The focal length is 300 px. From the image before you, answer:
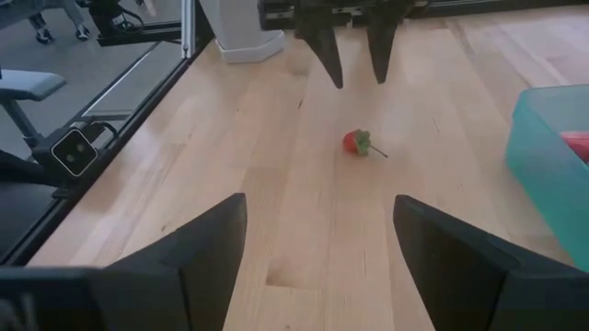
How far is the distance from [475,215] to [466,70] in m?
0.259

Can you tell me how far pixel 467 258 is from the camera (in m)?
0.068

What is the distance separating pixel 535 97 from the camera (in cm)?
25.7

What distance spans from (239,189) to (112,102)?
2446 millimetres

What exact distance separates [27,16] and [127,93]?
214.2cm

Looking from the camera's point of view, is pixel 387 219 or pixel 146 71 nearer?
pixel 387 219

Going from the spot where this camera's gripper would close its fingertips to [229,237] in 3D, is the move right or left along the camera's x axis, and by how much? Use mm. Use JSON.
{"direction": "left", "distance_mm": 30}

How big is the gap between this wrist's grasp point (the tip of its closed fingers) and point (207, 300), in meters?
0.050

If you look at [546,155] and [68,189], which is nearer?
[546,155]

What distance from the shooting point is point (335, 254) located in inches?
9.55

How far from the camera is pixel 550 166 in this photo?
0.732ft

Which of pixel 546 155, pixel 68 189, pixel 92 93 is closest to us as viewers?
pixel 546 155

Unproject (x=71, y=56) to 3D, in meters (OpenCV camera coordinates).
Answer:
(-2.456, -1.190, 3.253)

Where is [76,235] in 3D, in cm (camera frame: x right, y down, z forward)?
(-21.6, 7.1, 29.3)

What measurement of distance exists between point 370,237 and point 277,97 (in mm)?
260

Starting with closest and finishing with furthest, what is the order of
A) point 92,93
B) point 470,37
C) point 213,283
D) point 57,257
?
point 213,283
point 57,257
point 470,37
point 92,93

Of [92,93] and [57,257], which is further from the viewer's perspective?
[92,93]

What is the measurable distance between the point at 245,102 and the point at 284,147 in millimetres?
125

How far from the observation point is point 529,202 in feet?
0.834

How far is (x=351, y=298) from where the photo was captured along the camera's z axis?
0.704 ft

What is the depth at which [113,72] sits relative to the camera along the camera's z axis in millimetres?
2754

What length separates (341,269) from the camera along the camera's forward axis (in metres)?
0.232

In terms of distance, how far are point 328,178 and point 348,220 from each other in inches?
2.16

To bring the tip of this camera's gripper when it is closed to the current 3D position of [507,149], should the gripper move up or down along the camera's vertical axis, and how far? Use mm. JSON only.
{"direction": "up", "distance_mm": 33}

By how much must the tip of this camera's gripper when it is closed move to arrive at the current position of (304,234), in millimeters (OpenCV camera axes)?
(-2, 43, 151)

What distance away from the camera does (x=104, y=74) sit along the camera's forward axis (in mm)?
2748

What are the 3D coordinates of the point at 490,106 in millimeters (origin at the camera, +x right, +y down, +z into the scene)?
(235, -70, 355)
